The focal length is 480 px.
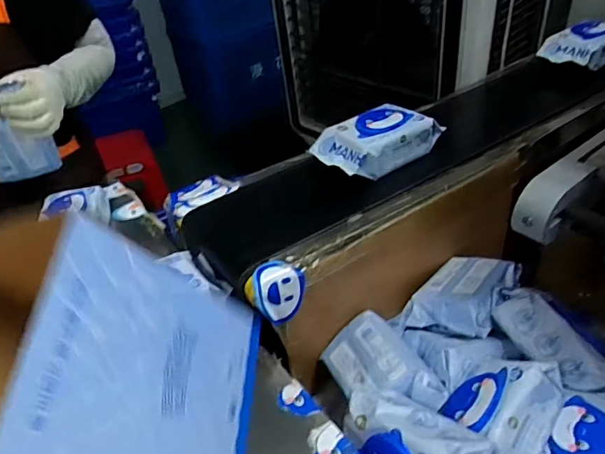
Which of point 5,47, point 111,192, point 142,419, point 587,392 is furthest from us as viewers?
point 111,192

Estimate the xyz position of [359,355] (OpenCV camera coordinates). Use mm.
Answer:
(85, 192, 724)

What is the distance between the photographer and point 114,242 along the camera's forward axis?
0.946ft

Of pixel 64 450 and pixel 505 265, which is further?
pixel 505 265

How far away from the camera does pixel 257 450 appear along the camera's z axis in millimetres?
561

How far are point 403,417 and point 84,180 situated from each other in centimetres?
100.6

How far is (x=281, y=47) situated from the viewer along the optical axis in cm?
185.7

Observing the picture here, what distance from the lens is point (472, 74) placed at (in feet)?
4.90

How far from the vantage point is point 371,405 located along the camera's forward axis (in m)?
0.60

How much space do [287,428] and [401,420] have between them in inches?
5.37

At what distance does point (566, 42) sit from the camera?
1.40 meters

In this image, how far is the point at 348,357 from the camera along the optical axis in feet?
2.41

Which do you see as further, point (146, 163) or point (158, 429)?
point (146, 163)

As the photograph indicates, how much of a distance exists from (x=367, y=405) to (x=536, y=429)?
8.05 inches

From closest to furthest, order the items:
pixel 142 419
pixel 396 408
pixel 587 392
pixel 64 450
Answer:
pixel 64 450
pixel 142 419
pixel 396 408
pixel 587 392

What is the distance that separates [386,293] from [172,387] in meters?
0.88

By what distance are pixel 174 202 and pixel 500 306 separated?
575 mm

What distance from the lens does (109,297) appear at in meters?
0.28

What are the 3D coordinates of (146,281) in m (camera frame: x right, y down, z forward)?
(-0.101, 0.036, 0.308)

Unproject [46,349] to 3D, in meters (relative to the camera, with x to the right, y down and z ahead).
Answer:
(-0.130, 0.062, 0.238)

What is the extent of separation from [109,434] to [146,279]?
0.09 m

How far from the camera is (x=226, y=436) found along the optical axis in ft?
1.17

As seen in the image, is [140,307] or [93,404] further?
[140,307]
